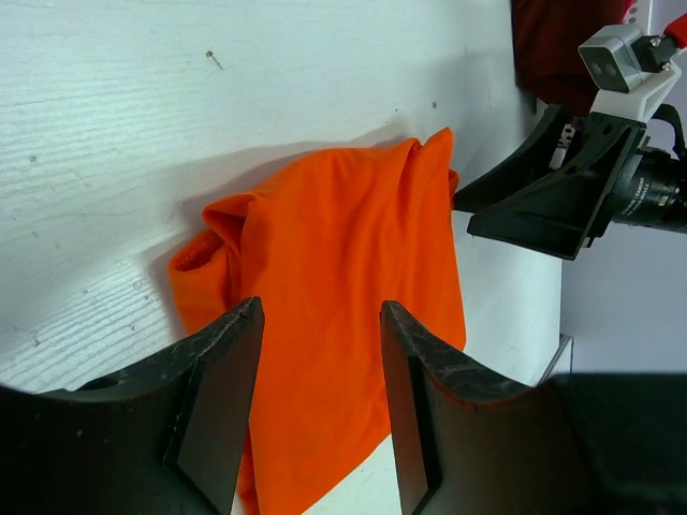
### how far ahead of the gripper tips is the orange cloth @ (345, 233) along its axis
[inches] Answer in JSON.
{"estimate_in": 3.5}

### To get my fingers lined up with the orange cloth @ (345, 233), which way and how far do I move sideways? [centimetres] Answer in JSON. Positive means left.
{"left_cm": -1.0}

